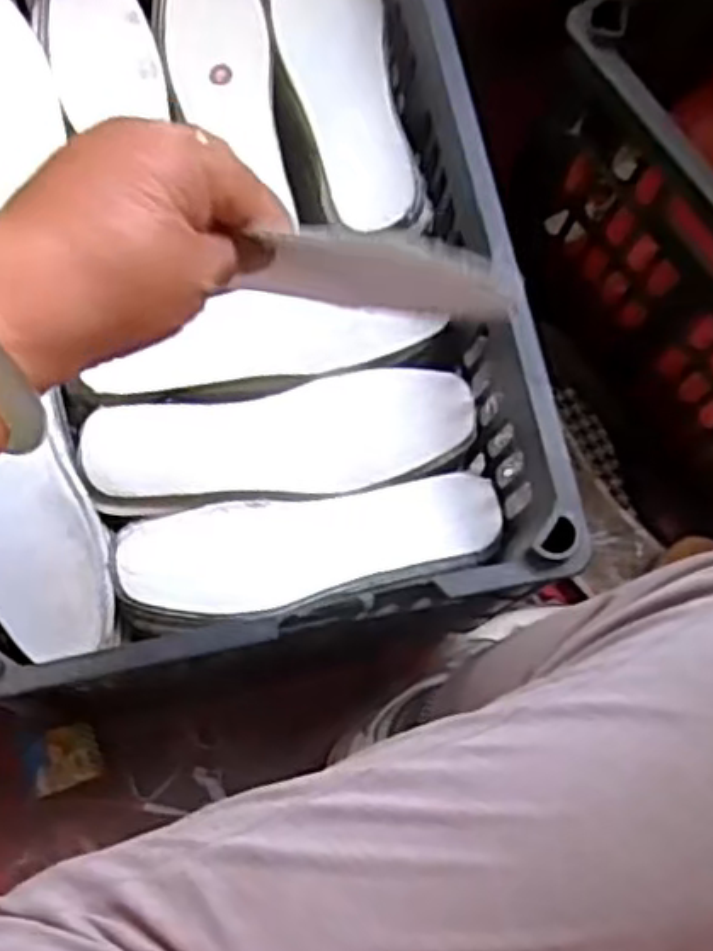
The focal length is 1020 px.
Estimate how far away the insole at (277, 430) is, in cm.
61.6
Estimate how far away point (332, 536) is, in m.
0.598
